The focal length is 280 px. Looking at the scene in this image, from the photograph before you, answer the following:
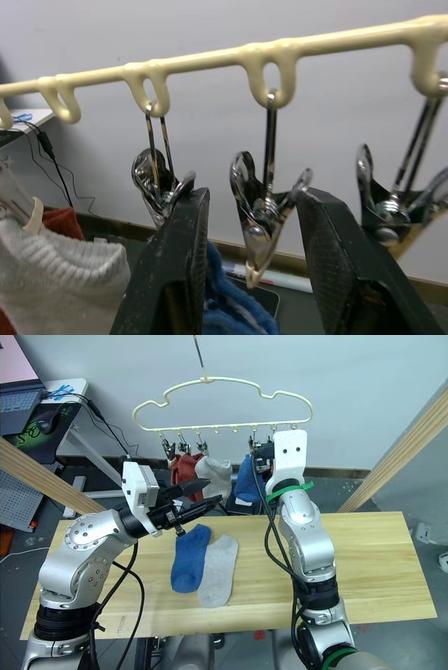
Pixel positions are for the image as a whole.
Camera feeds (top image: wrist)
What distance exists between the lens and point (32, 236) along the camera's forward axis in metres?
0.154

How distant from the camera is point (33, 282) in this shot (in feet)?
0.517

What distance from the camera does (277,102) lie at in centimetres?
9.8

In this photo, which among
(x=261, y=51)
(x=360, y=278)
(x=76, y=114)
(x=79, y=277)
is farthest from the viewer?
(x=79, y=277)

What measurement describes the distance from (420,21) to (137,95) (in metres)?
0.093

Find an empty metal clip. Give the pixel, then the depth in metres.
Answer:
(265, 209), 0.107 metres

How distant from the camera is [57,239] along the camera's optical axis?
164 mm

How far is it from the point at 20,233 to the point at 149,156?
0.103 m

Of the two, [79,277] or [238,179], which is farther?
[79,277]

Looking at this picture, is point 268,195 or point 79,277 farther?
point 79,277

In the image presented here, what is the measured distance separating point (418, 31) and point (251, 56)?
0.045 m

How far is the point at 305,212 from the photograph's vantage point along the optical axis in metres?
0.094

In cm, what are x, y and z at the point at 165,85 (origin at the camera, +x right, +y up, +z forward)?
(-2.2, 3.0, 10.3)

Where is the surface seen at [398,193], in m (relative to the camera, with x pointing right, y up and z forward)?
(0.057, -0.009, 0.088)

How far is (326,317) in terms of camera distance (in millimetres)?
74

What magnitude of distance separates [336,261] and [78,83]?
0.361ft

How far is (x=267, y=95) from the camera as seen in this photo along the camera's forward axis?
0.319 ft

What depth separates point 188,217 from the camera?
0.249 ft
